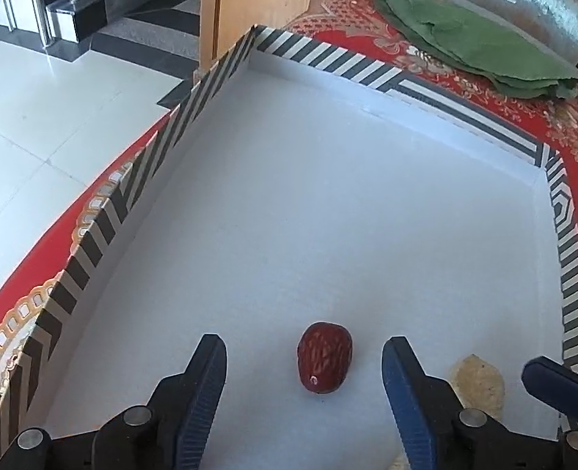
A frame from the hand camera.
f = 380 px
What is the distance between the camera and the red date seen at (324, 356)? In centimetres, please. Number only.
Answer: 13.9
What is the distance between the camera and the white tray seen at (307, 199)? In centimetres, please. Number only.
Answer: 19.3
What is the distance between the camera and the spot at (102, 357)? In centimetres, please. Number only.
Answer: 13.6
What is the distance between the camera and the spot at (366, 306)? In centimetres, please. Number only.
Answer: 16.8
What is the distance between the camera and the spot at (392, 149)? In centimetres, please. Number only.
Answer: 22.3
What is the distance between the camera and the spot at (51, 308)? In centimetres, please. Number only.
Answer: 11.3
